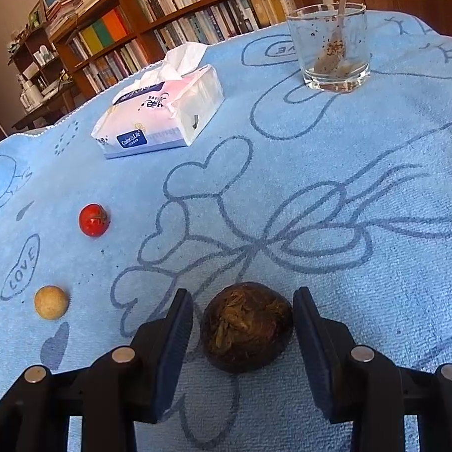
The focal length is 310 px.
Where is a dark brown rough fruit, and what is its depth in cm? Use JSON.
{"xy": [245, 332], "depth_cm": 10.4}
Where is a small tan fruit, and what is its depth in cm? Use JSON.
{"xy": [51, 301], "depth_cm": 18.0}
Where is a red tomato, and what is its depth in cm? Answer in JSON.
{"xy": [93, 219], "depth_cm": 22.5}
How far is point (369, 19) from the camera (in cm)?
31.7
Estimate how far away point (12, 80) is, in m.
2.69
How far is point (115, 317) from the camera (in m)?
0.17
